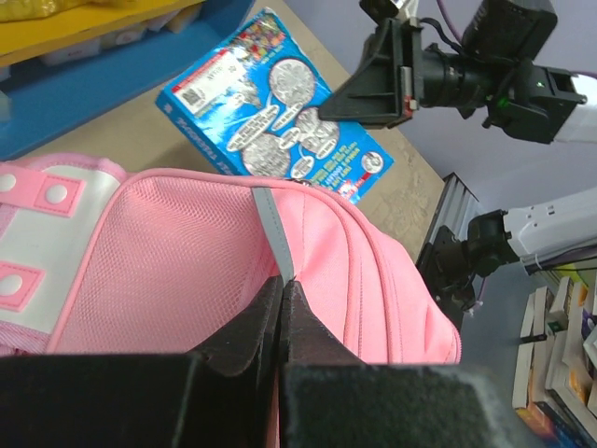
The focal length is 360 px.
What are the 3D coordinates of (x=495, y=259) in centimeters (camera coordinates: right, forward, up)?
(30.4, 57.5, -5.2)

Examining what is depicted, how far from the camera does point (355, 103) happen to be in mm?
363

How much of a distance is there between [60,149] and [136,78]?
0.143 metres

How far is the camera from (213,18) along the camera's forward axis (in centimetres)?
56.9

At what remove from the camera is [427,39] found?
0.720 metres

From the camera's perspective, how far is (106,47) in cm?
44.5

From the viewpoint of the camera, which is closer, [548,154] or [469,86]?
[469,86]

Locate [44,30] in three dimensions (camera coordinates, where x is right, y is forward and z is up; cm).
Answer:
(-19.6, 27.1, 14.8)

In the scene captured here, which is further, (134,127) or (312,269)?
(134,127)

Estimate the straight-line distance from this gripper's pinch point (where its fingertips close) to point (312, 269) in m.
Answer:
0.026

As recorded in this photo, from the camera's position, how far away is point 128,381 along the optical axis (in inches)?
1.28

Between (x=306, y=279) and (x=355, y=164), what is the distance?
22.1 cm

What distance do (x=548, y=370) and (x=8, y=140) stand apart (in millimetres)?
854

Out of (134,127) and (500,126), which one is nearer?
(500,126)

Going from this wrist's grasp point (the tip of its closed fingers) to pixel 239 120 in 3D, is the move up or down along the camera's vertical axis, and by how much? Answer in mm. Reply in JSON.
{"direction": "up", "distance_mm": 119}

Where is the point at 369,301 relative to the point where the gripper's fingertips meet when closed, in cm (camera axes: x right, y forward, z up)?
(4.1, 3.3, -1.3)

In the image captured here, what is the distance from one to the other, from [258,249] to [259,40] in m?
0.246

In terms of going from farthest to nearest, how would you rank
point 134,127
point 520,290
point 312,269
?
1. point 520,290
2. point 134,127
3. point 312,269

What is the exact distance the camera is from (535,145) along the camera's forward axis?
756 mm

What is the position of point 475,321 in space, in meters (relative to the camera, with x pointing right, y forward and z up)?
(0.324, 0.687, -0.180)

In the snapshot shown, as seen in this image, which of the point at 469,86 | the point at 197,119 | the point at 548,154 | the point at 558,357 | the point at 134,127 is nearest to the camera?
the point at 197,119

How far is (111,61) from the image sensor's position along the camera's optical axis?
454mm

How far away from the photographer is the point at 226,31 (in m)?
0.573

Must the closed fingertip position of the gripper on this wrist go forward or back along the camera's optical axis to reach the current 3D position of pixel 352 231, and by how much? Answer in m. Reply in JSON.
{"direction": "forward", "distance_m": 0.049}

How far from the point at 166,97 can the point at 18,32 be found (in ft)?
0.347

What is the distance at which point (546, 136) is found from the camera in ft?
1.311

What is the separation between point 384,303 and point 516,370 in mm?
669
